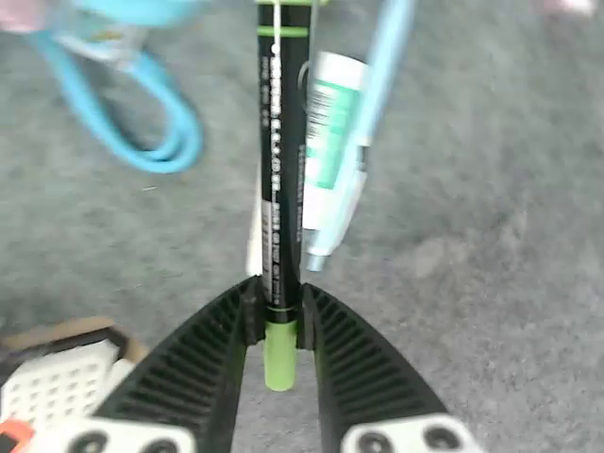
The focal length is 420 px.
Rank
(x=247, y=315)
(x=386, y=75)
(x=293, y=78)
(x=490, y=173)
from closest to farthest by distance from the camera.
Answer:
(x=293, y=78), (x=247, y=315), (x=386, y=75), (x=490, y=173)

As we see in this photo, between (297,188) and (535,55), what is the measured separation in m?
0.174

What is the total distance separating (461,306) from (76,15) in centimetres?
25.0

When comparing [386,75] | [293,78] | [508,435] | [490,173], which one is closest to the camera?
[293,78]

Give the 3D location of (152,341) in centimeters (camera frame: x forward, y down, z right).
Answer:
(24.5, 6.6, -9.1)

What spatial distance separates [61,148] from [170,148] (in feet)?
0.169

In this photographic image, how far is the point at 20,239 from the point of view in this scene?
21.9 centimetres

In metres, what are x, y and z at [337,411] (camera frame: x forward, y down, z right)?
(0.085, 0.037, 0.005)

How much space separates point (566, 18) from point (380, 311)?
0.594 feet

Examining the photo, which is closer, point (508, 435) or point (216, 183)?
point (216, 183)

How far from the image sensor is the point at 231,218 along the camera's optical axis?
0.743 feet

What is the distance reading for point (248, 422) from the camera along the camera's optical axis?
10.50 inches

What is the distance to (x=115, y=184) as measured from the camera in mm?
215

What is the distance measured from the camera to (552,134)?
9.00 inches

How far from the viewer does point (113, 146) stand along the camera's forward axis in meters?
0.205

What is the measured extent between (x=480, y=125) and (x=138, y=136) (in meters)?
0.174

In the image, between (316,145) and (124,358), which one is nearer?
(316,145)

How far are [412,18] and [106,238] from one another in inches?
7.44

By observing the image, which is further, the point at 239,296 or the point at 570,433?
the point at 570,433

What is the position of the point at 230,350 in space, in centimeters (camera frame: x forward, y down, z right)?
(10.1, 2.9, -1.9)

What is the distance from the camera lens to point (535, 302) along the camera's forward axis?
0.856 ft

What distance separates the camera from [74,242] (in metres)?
0.223

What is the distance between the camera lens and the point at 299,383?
0.261 metres
